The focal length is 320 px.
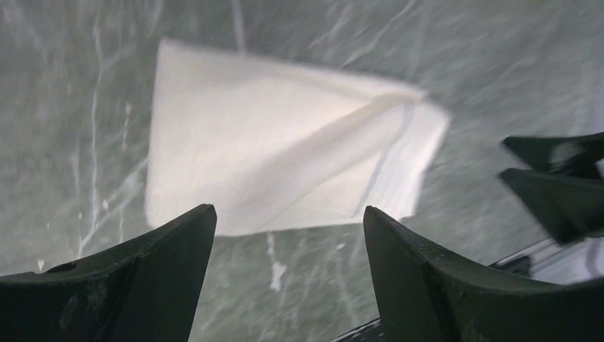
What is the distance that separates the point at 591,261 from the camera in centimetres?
65.2

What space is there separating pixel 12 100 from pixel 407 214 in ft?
1.330

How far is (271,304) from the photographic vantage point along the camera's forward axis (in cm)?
35.8

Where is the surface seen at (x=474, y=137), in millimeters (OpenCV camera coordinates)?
(235, -45, 430)

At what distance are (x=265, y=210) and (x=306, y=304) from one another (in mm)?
142

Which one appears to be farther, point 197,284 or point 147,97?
point 147,97

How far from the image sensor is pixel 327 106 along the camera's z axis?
1.051 ft

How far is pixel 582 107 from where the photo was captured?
1.712 ft

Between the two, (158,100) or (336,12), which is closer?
(158,100)

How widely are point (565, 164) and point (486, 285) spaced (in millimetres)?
382

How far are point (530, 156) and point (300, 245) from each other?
0.918ft

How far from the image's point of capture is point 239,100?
0.934 feet

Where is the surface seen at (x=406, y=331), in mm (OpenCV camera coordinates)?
(30, 46, 89)

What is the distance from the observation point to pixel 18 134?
22.8 centimetres

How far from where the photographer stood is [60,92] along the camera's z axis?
232 millimetres

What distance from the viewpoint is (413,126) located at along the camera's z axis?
1.237ft

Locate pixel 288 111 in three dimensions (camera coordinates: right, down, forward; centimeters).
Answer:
(-1.3, -5.6, 30.4)

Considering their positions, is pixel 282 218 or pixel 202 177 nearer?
pixel 202 177

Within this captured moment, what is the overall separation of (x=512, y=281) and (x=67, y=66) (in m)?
0.289

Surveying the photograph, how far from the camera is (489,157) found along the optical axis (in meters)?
0.453

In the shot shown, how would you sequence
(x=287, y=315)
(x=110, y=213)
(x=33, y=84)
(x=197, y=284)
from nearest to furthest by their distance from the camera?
(x=197, y=284) < (x=33, y=84) < (x=110, y=213) < (x=287, y=315)

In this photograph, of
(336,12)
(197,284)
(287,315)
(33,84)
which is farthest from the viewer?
(287,315)

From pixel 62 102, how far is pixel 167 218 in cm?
12.1
